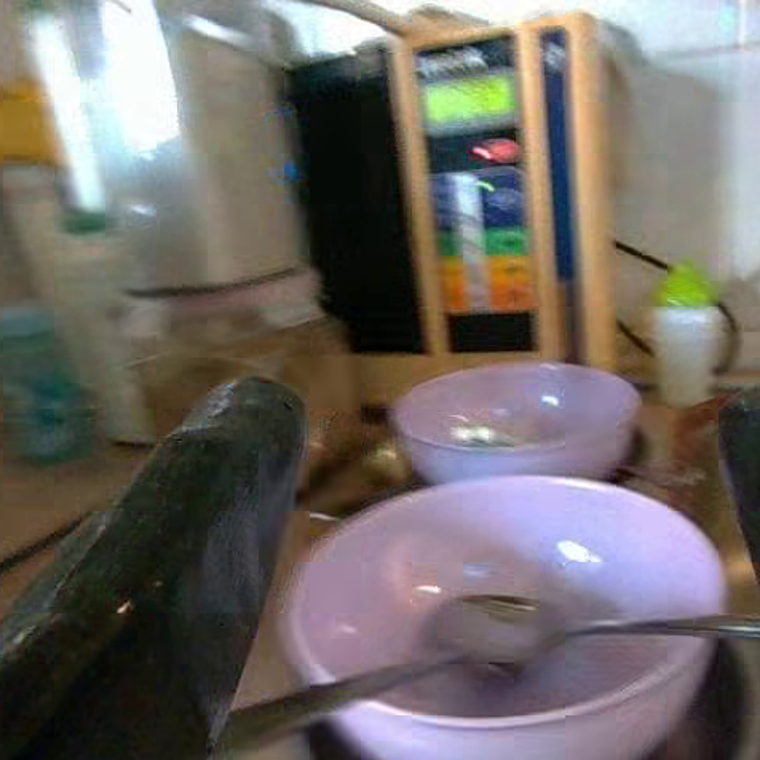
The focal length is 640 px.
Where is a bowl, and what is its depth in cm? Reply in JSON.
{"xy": [564, 415], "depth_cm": 41.9}
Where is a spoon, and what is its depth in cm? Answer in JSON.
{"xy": [486, 631], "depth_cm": 24.8}
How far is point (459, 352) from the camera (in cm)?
49.2
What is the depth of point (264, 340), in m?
0.394
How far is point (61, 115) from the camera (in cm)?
51.1
